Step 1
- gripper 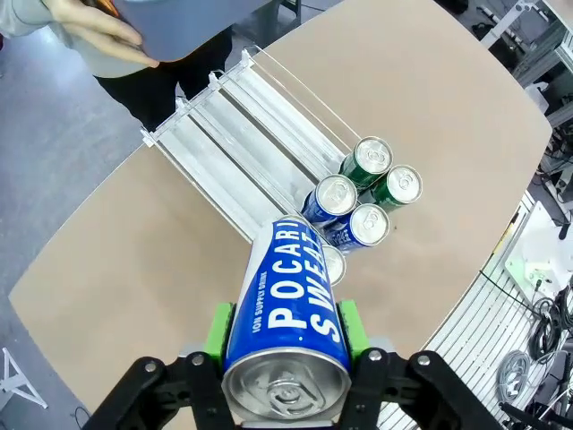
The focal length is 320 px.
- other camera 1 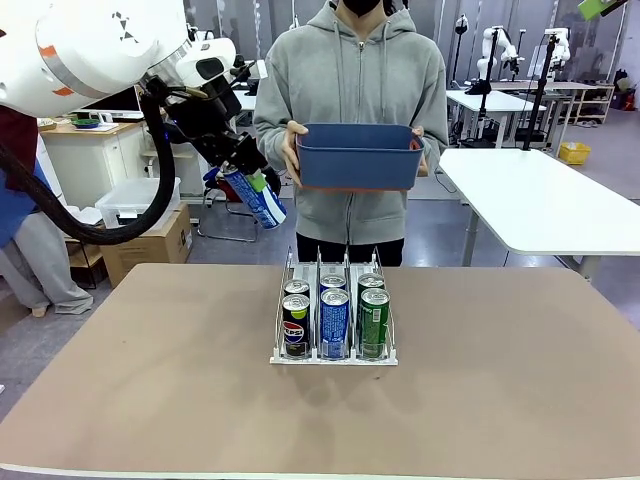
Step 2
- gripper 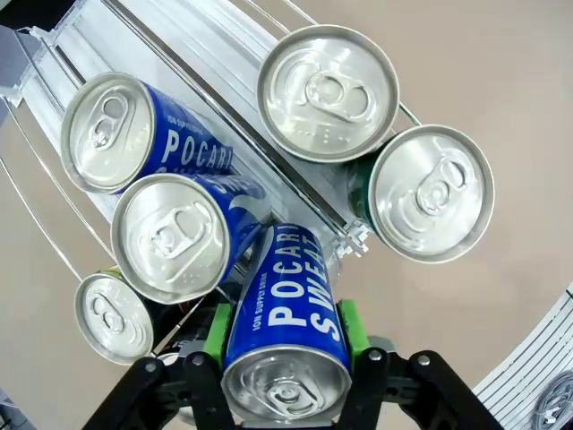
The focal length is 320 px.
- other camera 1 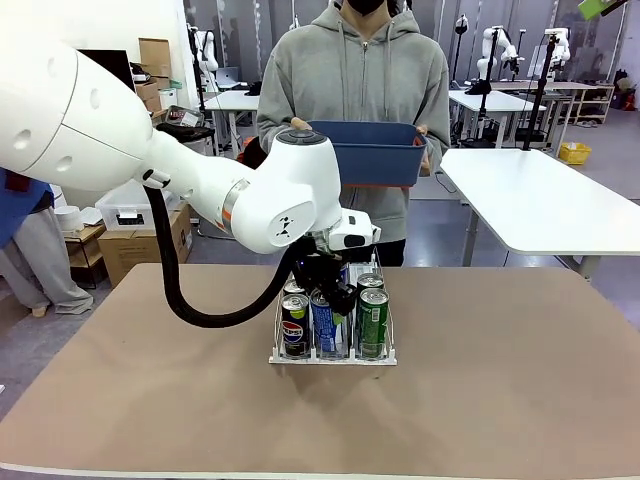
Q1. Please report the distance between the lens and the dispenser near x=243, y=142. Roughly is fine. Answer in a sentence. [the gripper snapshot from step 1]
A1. From the look of it, the dispenser near x=243, y=142 is 527 mm from the camera.

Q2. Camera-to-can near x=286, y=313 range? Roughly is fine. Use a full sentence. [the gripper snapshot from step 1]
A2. The distance from the camera to the can near x=286, y=313 comes out to 113 mm.

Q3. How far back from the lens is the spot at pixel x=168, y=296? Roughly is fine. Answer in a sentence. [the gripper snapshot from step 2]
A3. Relative to the camera, the spot at pixel x=168, y=296 sits at a depth of 123 mm.

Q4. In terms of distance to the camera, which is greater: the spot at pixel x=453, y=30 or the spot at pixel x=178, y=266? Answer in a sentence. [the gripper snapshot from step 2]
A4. Comparing the spot at pixel x=178, y=266 and the spot at pixel x=453, y=30, the more distant object is the spot at pixel x=453, y=30.

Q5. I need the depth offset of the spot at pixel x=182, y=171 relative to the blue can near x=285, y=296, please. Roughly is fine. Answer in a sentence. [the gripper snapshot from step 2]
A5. Seen from the camera, the spot at pixel x=182, y=171 lies further off than the blue can near x=285, y=296 by about 29 mm.

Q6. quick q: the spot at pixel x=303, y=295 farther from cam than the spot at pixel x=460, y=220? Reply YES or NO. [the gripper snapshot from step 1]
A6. NO

